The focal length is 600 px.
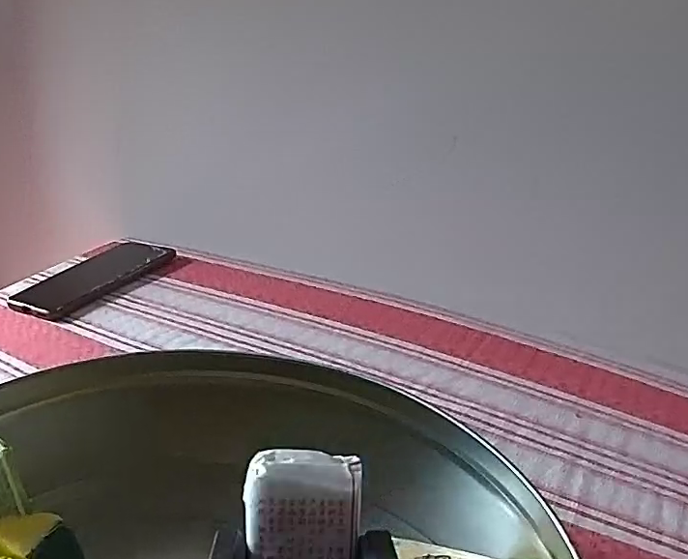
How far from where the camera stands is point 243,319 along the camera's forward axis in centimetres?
43.9

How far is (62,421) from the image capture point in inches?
9.22

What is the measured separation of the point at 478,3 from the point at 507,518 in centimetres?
35.2

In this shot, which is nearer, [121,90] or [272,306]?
[272,306]

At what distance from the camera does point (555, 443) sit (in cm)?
30.8

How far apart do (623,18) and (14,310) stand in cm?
51.9

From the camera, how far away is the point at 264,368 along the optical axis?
0.826ft

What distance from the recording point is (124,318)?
0.44 meters

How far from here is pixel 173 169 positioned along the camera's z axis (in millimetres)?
566

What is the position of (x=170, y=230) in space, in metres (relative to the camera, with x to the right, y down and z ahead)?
(-0.176, -0.054, 0.592)

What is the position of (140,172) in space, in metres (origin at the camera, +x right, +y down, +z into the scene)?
(-0.207, -0.117, 0.588)

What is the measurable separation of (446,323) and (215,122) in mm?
276

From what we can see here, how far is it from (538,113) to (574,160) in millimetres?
41

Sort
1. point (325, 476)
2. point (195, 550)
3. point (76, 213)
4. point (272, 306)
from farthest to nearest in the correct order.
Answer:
point (76, 213) → point (272, 306) → point (195, 550) → point (325, 476)

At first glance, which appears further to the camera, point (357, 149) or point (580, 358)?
point (357, 149)

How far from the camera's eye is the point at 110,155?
23.62 inches

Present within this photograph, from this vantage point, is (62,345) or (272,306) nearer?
(62,345)

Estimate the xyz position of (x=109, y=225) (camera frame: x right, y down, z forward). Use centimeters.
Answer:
(-26.1, -6.8, 63.3)

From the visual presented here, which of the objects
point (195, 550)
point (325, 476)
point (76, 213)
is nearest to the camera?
point (325, 476)

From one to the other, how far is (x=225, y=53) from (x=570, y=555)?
0.48 metres

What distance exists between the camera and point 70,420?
0.24 m

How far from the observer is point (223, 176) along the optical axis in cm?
54.2

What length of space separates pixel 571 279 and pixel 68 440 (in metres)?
0.35
